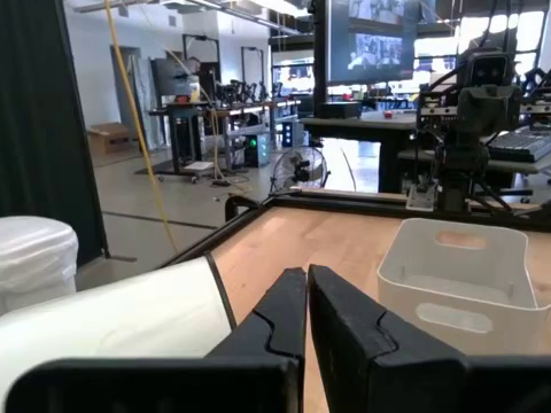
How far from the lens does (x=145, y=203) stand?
3.573 meters

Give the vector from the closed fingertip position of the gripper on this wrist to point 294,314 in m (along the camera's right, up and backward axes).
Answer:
(-0.004, -0.001, 0.036)

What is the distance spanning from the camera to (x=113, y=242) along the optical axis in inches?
105.57

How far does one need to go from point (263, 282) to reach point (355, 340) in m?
0.442

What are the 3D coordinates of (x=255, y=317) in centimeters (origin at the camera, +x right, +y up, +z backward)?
(-0.4, -2.2, -7.3)

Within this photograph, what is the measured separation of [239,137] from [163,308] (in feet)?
14.890

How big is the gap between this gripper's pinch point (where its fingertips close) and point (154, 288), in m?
0.070

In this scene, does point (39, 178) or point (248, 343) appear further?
point (39, 178)

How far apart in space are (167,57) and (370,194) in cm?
462.2

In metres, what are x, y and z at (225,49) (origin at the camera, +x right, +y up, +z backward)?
(-0.644, 2.010, -4.766)

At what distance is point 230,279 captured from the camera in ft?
1.684

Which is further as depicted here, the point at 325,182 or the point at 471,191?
the point at 325,182

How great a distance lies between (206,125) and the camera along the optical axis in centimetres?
473.2

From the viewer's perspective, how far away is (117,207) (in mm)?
3472

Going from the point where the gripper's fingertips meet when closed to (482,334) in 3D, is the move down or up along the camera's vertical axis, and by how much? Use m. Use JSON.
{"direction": "down", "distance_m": 0.086}

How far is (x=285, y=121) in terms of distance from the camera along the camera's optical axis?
4.637m

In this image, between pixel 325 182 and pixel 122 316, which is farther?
pixel 325 182

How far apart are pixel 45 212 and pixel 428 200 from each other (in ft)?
6.712

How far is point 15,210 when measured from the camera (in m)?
1.861

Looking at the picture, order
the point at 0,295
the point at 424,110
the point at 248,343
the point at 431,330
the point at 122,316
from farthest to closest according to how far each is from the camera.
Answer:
the point at 0,295, the point at 424,110, the point at 431,330, the point at 122,316, the point at 248,343

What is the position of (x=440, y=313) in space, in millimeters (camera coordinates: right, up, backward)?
(150, -98, -340)

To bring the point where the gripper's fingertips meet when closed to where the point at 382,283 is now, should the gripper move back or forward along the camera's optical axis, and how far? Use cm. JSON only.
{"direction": "forward", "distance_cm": 22.1}

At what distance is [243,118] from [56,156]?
2.845 meters

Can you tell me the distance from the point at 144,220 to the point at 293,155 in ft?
5.009

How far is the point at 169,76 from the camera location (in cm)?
454.4

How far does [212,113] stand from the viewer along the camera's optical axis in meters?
4.334

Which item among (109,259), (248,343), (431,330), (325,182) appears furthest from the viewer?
(325,182)
